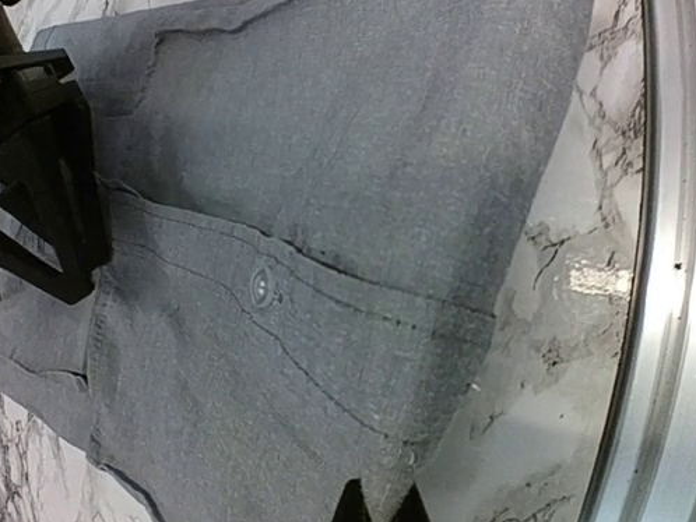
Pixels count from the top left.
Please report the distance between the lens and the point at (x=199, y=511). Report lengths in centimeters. Its depth is about 19.7 cm.
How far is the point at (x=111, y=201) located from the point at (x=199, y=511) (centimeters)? Approximately 16.4 cm.
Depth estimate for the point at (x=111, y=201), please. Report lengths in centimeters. Around 23.0 cm.
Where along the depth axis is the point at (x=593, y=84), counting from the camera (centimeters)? Estimated at 14.8 cm.
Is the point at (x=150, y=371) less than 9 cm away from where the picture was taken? No.
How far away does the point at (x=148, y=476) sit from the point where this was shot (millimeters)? Roughly 210 mm.
